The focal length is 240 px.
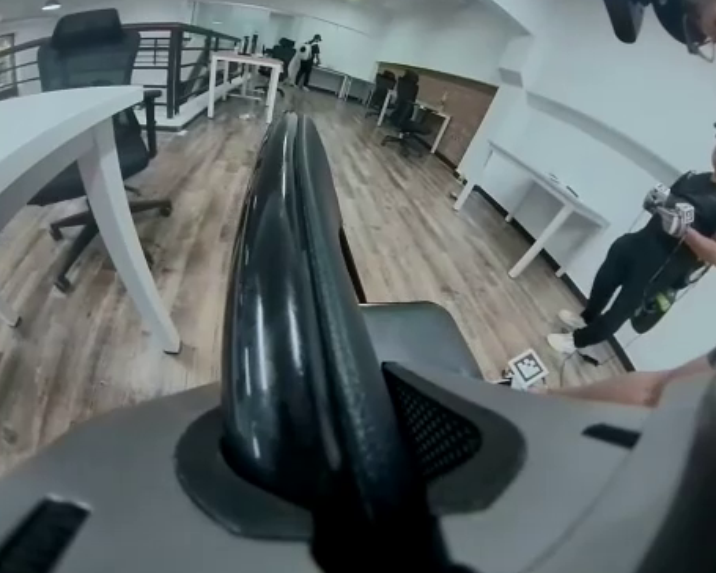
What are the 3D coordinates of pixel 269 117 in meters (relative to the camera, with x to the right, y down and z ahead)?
(-1.097, -2.079, 2.387)

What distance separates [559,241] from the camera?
2.093 meters

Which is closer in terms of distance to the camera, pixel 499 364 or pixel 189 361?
pixel 189 361

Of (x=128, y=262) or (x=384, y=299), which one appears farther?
(x=384, y=299)

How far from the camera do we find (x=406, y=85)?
2661mm

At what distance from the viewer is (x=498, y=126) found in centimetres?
240.5

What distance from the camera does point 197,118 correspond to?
1989 millimetres

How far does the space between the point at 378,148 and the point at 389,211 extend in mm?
1735

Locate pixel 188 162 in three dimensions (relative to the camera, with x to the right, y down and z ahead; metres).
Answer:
(-1.291, -0.897, 1.401)

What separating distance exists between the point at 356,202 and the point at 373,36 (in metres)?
6.361

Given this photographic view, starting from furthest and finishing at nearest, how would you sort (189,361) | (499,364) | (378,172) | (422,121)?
1. (422,121)
2. (378,172)
3. (499,364)
4. (189,361)

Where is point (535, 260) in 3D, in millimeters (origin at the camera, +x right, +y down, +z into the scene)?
(1812, -210, 2128)

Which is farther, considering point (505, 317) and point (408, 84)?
point (408, 84)

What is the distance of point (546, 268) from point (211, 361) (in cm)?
280.5

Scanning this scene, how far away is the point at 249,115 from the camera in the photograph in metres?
2.459

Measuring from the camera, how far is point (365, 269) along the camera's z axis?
1.264 meters

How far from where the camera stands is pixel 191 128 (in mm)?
1798

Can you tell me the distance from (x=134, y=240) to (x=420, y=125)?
147.56 inches

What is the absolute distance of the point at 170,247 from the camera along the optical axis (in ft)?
3.072

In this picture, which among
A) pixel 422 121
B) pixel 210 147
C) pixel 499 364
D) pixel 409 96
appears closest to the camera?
pixel 499 364

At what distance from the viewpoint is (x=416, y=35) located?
340.7 cm

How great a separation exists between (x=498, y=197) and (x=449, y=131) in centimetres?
158.5

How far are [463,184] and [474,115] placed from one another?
114.3cm
